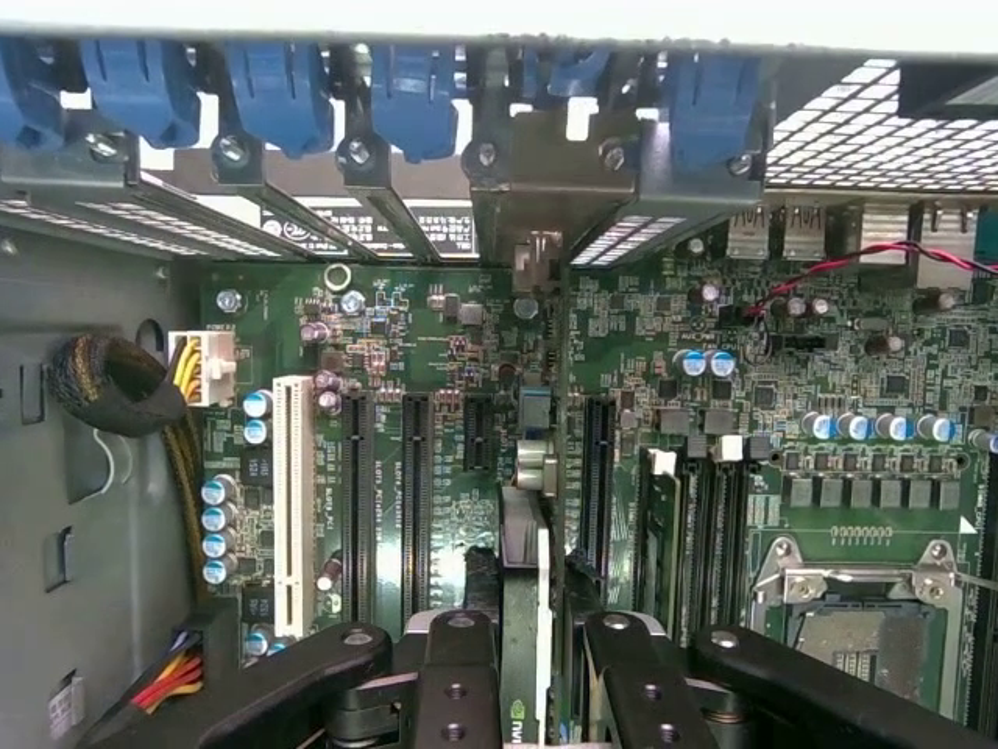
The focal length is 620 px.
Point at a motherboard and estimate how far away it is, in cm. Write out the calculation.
Location: (771, 467)
Edges: (206, 501), (987, 467)
Apparent size = √((987 − 206)² + (501 − 467)²) = 782 px
Actual size ≈ 27.1 cm
Depth = focal length × actual size / apparent size = 620 × 27.1 / 782 = 21.5 cm
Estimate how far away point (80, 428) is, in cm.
15.9
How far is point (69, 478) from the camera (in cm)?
15.6
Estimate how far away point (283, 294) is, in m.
0.21
